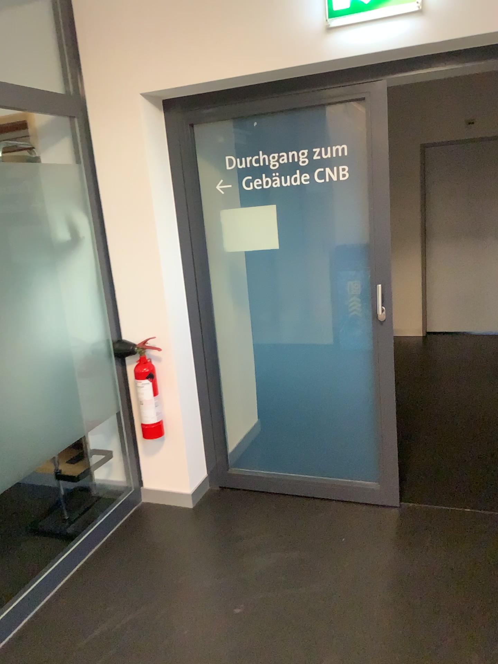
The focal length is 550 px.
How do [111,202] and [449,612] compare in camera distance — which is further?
[111,202]

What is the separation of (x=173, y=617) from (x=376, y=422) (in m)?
1.26

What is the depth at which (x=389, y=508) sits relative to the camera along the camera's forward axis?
2.77m

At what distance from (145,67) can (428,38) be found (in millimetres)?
1182

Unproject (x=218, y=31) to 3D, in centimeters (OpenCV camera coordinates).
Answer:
(-12, -121, 230)

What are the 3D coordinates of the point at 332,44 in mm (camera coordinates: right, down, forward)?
(325, -1085, 2145)

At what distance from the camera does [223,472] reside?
3080 millimetres

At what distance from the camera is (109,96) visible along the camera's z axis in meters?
2.53

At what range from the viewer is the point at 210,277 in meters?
3.39

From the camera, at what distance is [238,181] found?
8.75 feet

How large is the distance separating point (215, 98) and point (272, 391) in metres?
1.46

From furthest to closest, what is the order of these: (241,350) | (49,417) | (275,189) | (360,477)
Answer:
(241,350) → (360,477) → (275,189) → (49,417)

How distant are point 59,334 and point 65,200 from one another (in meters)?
0.67

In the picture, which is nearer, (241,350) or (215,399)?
(215,399)

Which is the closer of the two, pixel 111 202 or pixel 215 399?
pixel 111 202

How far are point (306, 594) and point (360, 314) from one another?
123 centimetres

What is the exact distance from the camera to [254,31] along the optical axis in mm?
2244

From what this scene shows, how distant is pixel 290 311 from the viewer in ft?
9.02

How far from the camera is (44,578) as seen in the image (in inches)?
93.1

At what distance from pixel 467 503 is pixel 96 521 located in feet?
6.06

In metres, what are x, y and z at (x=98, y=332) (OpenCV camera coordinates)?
(-0.76, 0.04, 2.82)

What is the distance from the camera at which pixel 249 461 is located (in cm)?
352

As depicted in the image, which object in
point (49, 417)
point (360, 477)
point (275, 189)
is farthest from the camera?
point (360, 477)
